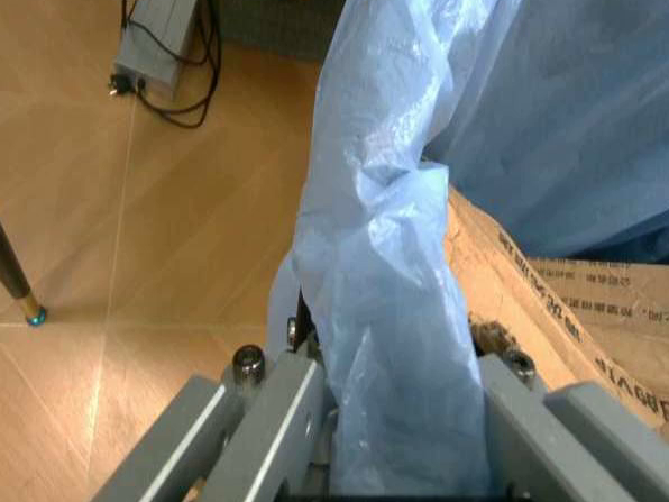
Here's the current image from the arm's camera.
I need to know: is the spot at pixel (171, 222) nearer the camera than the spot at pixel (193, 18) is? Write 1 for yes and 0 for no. 1
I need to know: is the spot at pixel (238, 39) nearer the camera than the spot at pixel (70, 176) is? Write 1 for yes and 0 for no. 0
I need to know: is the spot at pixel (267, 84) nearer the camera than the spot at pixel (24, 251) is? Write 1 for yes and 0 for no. 0
